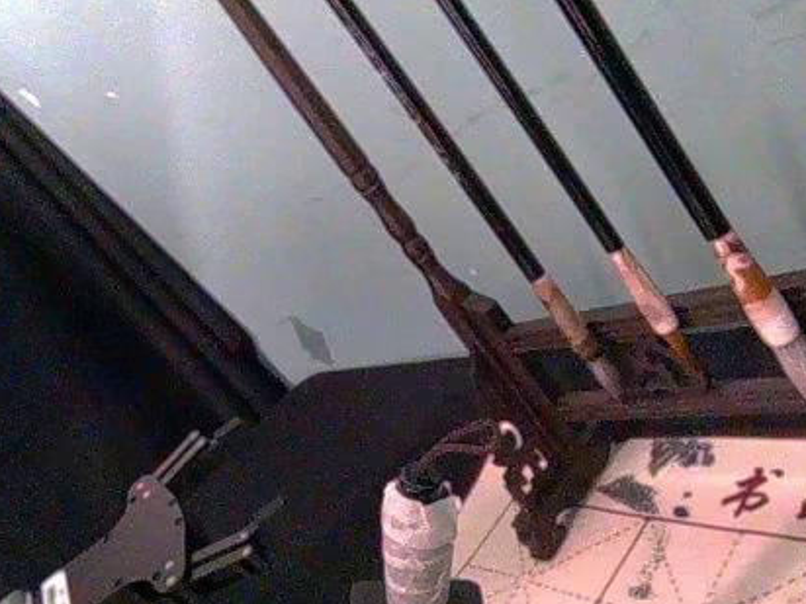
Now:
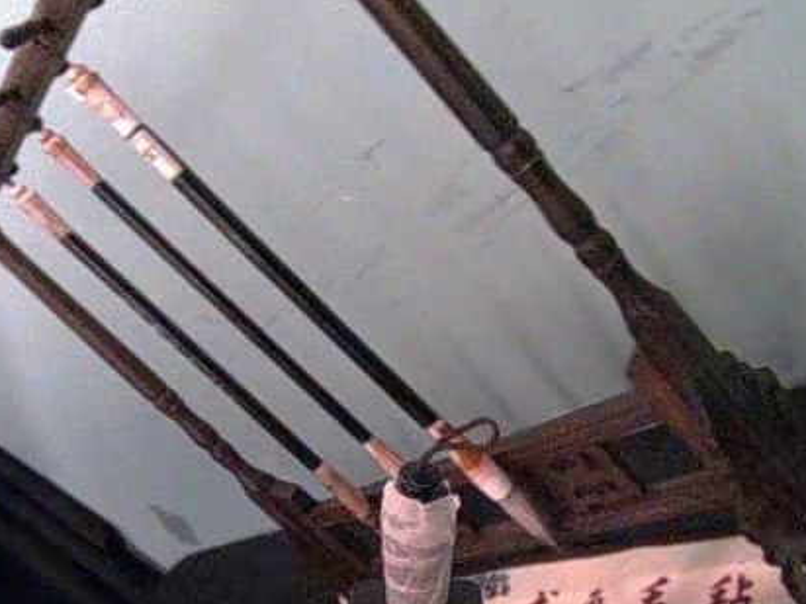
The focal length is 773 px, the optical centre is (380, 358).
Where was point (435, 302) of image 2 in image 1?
[692, 112]
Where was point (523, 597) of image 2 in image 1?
[734, 471]
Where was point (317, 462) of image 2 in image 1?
[539, 272]
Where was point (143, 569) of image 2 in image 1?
[270, 380]
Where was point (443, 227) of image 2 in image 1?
[738, 10]
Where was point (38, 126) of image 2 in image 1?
out of view
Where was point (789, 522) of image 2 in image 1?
out of view
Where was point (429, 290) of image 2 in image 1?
[690, 96]
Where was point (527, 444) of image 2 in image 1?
out of view
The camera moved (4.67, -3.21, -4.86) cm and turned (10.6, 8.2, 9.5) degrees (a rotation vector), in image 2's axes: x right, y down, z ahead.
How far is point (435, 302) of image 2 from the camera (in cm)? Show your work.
Same point in image 1: (692, 112)
Lens distortion: small
Corrected for the turn = (692, 112) rotated by (-10.6, -8.2, -9.5) degrees = (530, 234)
Disparity in x = 530 - 435 = 95 px
Pixels from centre = 530 - 380 = 150 px
Depth = (focal length * move right - pixels from centre * move ahead) / disparity = (773 * 4.67 - 150 * (-4.86)) / 95 = (3609.91 - (-729)) / 95 = 4338.91 / 95 = 45.7 cm
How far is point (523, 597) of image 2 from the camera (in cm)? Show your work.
Same point in image 1: (734, 471)
Lens distortion: small
Corrected for the turn = (734, 471) rotated by (-10.6, -8.2, -9.5) degrees = (643, 561)
Disparity in x = 643 - 523 = 120 px
Pixels from centre = 643 - 380 = 263 px
Depth = (focal length * move right - pixels from centre * move ahead) / disparity = (773 * 4.67 - 263 * (-4.86)) / 120 = (3609.91 - (-1278.18)) / 120 = 4888.09 / 120 = 40.7 cm
